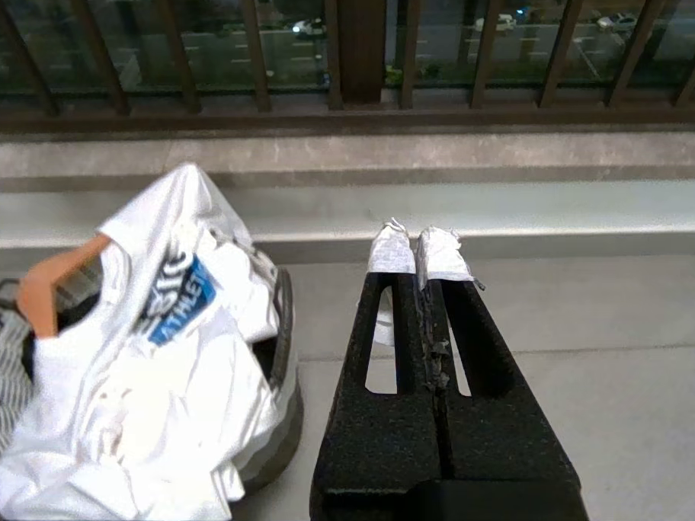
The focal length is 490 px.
(1) Guess how far the spot at pixel 402,132 is from the lens. Use meters. Number only.
Solution: 0.910
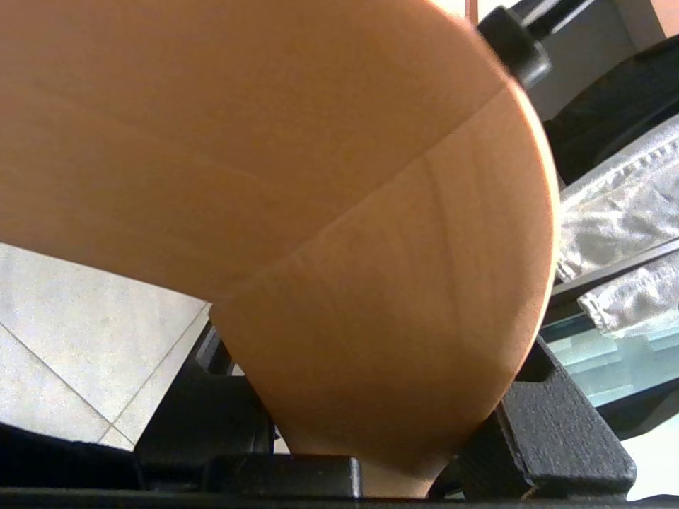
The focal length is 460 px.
(2) Guess how far the spot at pixel 83,366 is from the lens. Use meters. Number only.
Solution: 1.324
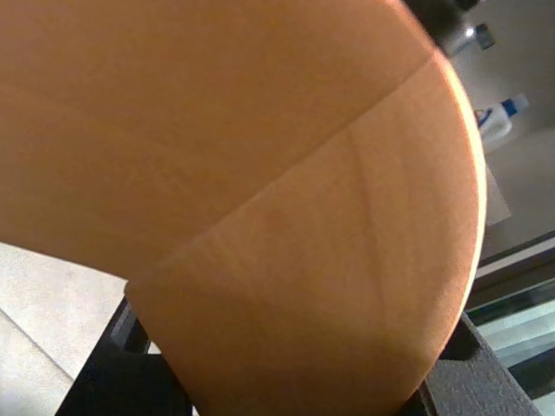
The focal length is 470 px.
(3) Guess how far the spot at pixel 511,336 is from the lens. Use meters. Number only.
Solution: 1.293
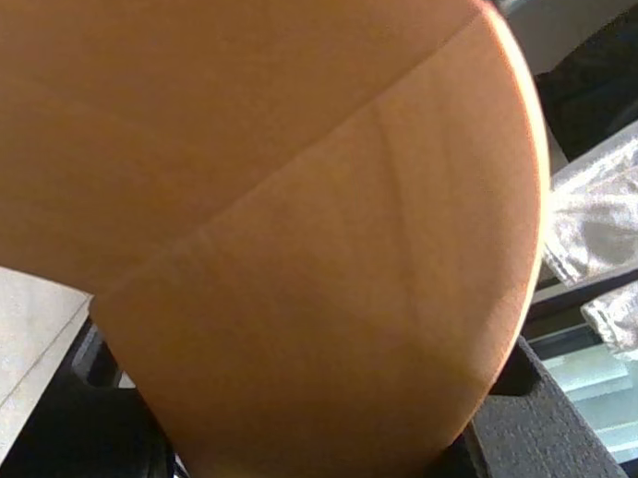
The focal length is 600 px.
(4) Guess how far the spot at pixel 580,125 is from the lens. Use meters. Number only.
Solution: 1.085
